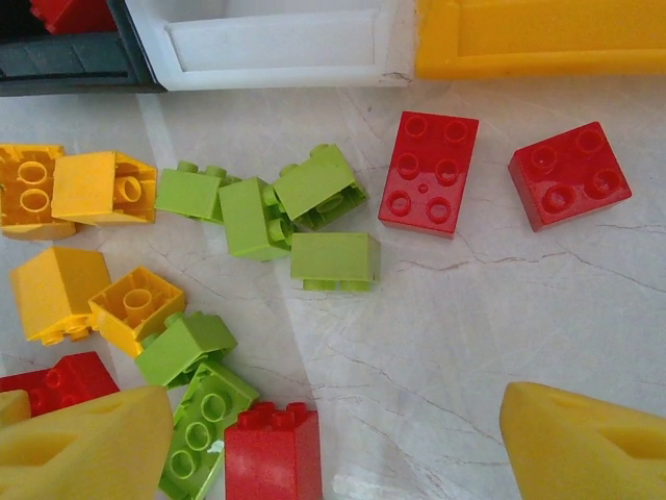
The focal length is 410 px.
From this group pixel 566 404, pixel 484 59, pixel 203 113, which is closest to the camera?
pixel 566 404

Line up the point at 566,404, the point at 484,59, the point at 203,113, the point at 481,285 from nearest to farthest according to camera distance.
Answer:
the point at 566,404 < the point at 484,59 < the point at 481,285 < the point at 203,113

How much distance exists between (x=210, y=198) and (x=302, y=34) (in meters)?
0.079

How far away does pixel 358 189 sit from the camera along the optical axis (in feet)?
0.578

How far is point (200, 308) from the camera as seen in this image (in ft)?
0.698

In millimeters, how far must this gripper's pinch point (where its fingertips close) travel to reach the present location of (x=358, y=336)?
96

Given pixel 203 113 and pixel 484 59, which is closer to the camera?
pixel 484 59

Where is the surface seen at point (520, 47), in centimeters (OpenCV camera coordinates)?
(7.0, -7.4, 14.7)

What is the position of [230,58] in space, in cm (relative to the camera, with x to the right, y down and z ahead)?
(-4.3, -8.5, 17.9)

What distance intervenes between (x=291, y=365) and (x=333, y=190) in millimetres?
87

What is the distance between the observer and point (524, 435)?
83mm

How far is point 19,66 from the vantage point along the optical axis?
21.7 centimetres

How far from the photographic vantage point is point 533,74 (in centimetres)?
15.6

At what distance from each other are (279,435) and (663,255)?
0.546ft

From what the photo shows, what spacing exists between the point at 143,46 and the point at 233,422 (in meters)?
0.178

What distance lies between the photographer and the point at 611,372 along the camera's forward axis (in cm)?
15.9

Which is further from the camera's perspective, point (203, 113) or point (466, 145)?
point (203, 113)

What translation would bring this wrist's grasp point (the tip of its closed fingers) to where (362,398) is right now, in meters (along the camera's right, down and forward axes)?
(0.014, 0.031, 0.092)

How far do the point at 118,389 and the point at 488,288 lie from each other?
0.199 meters

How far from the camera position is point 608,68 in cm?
14.8

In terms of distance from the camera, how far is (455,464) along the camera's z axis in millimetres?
171

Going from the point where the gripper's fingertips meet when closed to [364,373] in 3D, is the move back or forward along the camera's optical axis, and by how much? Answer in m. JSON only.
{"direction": "forward", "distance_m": 0.093}

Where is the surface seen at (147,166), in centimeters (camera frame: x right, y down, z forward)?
(-9.8, -4.6, 22.1)

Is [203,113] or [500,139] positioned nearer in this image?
[500,139]

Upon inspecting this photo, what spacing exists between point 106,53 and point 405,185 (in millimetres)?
158

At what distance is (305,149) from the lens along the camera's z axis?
0.206 m

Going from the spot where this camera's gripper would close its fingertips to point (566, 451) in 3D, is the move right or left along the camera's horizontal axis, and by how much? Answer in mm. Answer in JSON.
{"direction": "right", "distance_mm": 39}
